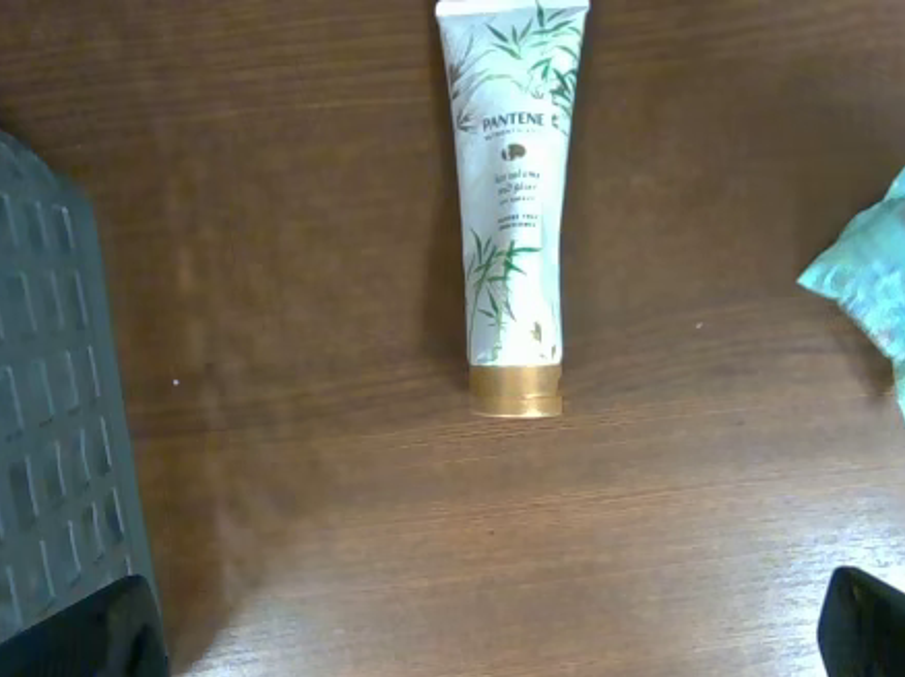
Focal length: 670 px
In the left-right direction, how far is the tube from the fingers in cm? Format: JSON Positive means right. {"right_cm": 0.6}
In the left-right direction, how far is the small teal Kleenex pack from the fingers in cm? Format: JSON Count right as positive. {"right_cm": 20.2}
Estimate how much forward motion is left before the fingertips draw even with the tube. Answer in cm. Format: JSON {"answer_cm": 30.1}
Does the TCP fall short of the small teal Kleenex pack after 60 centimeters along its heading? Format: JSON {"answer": false}
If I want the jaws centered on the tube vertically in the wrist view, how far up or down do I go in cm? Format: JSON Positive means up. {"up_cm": 7.6}
